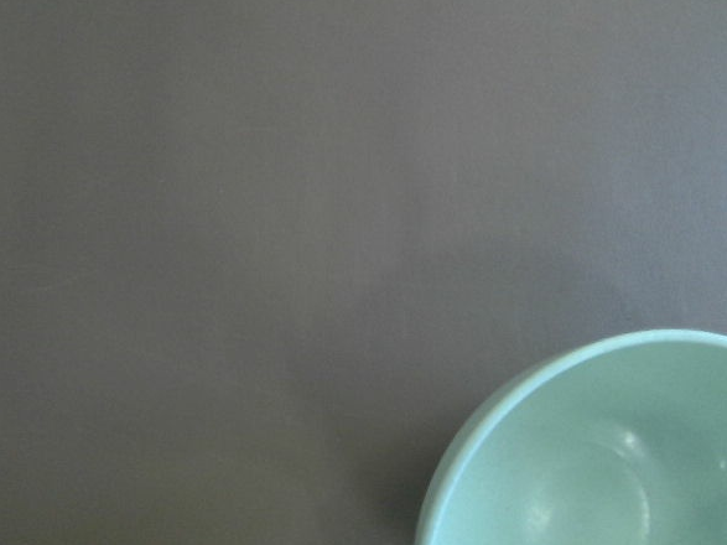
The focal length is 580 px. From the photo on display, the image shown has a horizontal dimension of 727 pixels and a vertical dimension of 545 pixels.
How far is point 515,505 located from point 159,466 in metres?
0.120

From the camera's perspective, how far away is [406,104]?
0.206 m

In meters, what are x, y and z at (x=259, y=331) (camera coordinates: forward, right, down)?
(0.200, -0.036, 0.020)

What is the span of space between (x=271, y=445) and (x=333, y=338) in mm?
42

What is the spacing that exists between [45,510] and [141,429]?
4.1cm

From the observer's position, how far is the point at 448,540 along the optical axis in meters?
0.181

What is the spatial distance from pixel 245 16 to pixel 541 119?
0.366 ft

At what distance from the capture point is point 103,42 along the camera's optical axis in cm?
20.0

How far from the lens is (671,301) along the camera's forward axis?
208mm

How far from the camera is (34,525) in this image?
19.3cm

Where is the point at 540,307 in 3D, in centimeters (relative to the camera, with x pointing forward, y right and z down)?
(20.6, 6.4, 1.3)

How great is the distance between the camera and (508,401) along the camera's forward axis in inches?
7.09

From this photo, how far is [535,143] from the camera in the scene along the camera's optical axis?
0.681 feet

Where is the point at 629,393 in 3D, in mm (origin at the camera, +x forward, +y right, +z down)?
(179, 83, 38)

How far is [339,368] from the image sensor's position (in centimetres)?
20.1

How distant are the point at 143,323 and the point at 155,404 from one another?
28 millimetres

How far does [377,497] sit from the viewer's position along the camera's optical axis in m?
0.200

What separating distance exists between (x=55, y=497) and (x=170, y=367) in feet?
0.187
